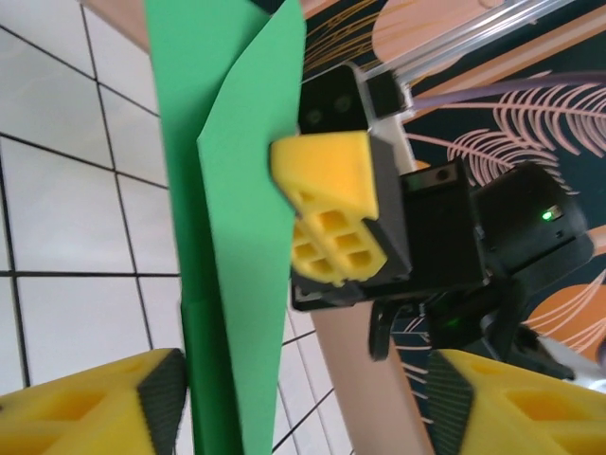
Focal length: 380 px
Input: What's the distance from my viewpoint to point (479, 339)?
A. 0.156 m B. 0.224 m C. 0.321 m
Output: B. 0.224 m
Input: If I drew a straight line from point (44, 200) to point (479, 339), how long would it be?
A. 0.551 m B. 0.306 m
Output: B. 0.306 m
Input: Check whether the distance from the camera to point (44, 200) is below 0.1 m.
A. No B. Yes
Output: A. No
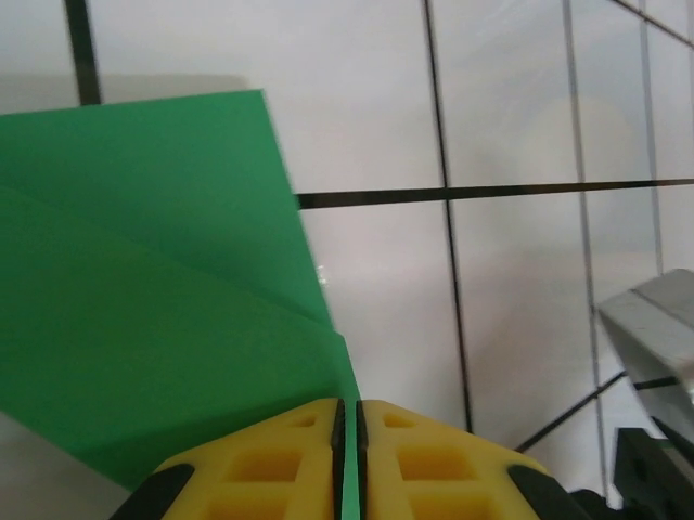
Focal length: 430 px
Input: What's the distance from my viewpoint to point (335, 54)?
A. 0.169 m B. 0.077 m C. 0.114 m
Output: C. 0.114 m
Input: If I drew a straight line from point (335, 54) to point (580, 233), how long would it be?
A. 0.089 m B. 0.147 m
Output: B. 0.147 m
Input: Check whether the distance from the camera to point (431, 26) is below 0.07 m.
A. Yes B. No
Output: B. No
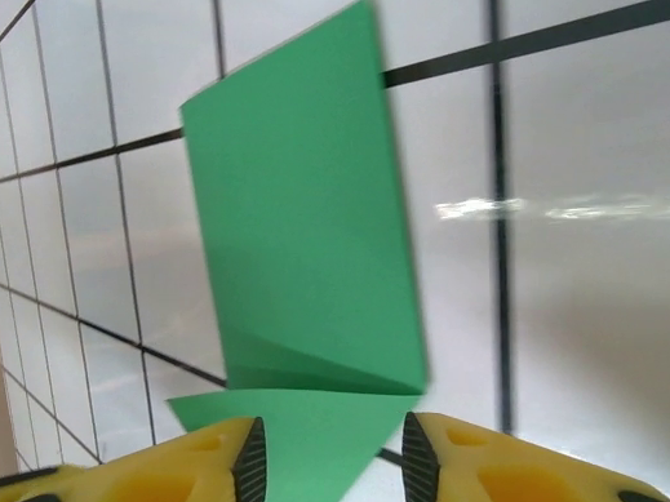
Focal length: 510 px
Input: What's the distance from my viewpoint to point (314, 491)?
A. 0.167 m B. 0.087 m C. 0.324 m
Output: A. 0.167 m
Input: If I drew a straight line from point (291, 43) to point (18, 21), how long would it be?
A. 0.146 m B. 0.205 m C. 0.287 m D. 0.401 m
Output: C. 0.287 m
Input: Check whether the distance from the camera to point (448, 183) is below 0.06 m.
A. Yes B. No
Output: B. No
